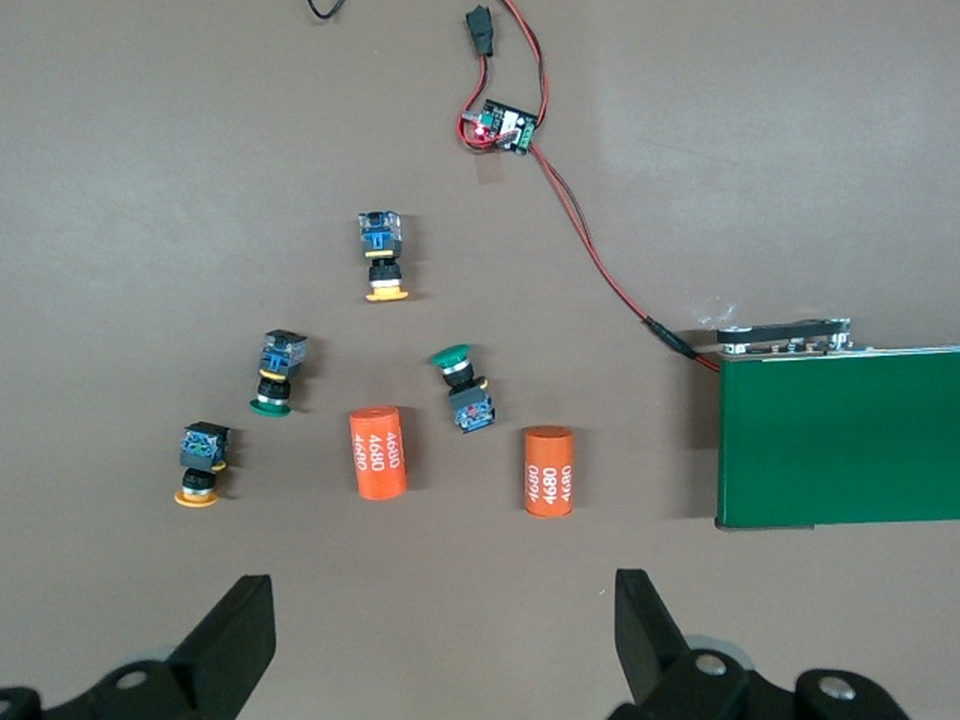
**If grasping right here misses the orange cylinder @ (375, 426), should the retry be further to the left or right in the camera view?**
left

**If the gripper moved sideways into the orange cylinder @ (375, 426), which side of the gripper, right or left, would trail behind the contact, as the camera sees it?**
right

